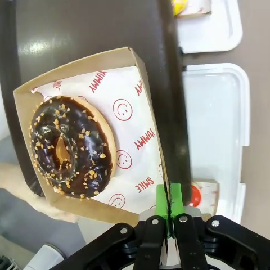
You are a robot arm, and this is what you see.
Operator: What distance is the chocolate donut at [71, 147] from the camera at? A rough figure will do.
Robot: 6 in.
Operator: What distance is the cardboard boat at [135, 141] from the camera at? A rough figure will do.
Robot: 7 in.
Operator: What distance is the point at [221, 234] from the camera at? A rough figure will do.
Robot: 3 in.
